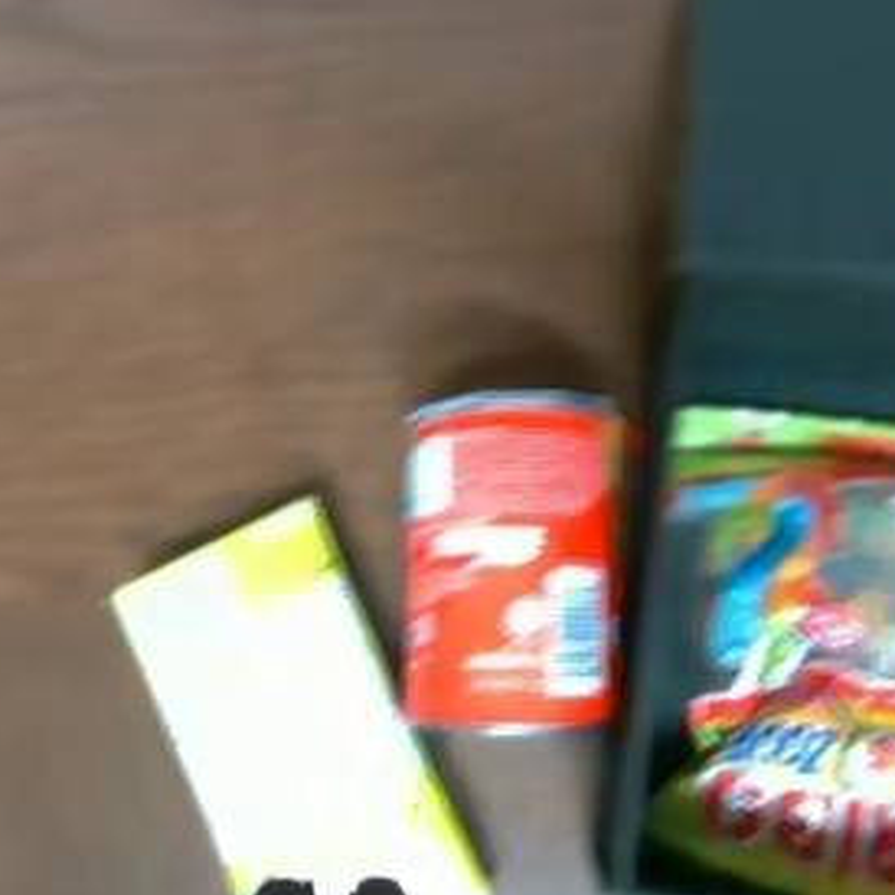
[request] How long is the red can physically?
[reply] 101mm
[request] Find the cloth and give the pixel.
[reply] cloth not found
